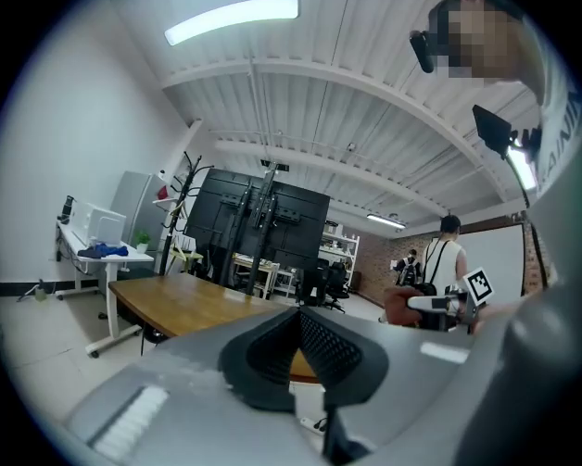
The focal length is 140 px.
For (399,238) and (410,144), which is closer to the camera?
(410,144)

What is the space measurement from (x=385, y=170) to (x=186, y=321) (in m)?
3.193

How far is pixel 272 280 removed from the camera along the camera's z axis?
343.6 centimetres

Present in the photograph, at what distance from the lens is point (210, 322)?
0.460 m

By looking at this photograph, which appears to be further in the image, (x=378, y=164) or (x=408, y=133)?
(x=378, y=164)

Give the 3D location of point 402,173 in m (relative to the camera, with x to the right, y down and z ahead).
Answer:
(2.060, -1.119, 2.090)

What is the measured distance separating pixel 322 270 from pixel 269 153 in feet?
7.743

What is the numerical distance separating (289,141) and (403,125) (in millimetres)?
1780

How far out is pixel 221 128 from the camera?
2124mm

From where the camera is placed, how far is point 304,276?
2366mm

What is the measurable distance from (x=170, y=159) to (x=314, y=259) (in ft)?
8.653

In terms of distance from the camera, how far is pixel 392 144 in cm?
162.4

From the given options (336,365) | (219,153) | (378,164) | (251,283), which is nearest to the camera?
(336,365)

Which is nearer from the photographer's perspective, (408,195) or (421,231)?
(408,195)

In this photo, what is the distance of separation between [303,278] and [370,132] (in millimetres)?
2510

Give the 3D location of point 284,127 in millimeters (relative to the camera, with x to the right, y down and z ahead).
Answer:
(-100, -1690, 1949)

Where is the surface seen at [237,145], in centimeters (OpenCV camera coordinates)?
(-104.9, -172.4, 243.7)

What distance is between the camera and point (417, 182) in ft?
6.937

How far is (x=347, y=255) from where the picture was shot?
3.633m

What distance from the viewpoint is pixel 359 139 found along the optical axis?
1.771m

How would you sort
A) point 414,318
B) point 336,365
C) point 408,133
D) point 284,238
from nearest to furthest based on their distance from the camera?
point 336,365 < point 414,318 < point 284,238 < point 408,133

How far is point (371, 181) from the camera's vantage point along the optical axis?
7.734ft

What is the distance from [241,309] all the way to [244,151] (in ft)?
9.103
